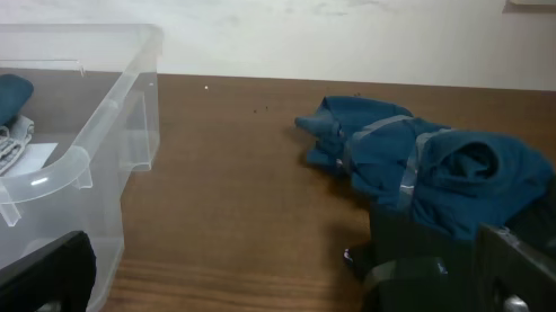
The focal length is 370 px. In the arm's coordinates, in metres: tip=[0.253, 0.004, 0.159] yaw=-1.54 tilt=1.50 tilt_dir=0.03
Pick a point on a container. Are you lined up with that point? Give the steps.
Container: pixel (86, 63)
Spot straight below the gripper: below the picture
Offset right in the picture ≈ -0.199 m
Offset up in the picture ≈ 0.311 m
Picture right, in the arm's axes = (cos(yaw), sin(yaw)) = (cos(-1.54), sin(-1.54)) = (0.031, -1.000)
Picture up, in the arm's axes = (-sin(yaw), cos(yaw)) = (1.000, 0.031)
Move = offset right × picture right + offset up × picture up = -0.199 × (0.031, -1.000) + 0.311 × (1.000, 0.031) = (0.305, 0.209) m
Goal = tip + move = (0.253, 0.004) + (0.305, 0.209) = (0.558, 0.213) m
Length of the move = √(0.305² + 0.209²) = 0.370 m
Lined up (within 0.02 m)? 0.370 ≥ 0.02, so no
